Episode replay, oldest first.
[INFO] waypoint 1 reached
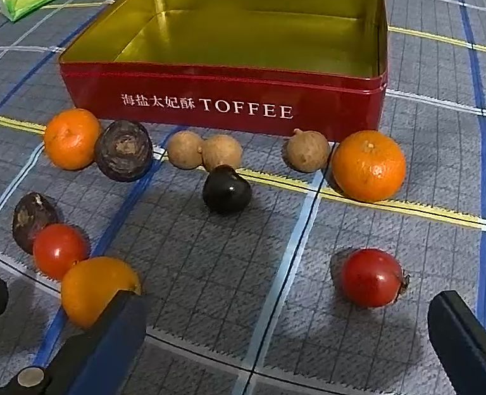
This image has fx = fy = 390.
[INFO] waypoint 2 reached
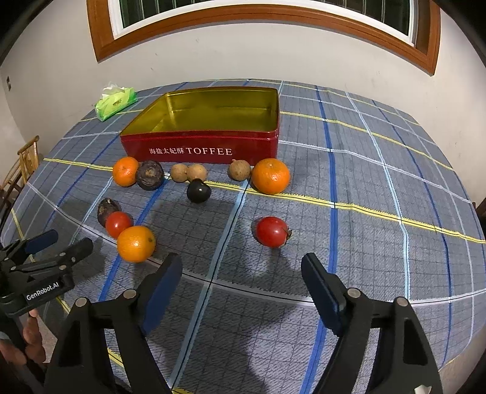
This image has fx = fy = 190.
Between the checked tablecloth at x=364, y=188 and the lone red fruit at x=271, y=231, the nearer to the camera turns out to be the lone red fruit.
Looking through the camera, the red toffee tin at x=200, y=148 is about 223 mm away.
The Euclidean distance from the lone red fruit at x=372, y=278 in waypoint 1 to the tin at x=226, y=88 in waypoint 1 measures 139 mm.
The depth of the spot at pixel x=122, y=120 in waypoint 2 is 377 mm.
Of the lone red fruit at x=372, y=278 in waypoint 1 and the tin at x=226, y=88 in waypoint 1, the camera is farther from the tin.
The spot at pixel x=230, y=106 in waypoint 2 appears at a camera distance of 337 mm.
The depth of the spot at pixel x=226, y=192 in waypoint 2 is 209 mm.
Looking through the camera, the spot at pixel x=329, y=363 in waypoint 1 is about 162 mm away.
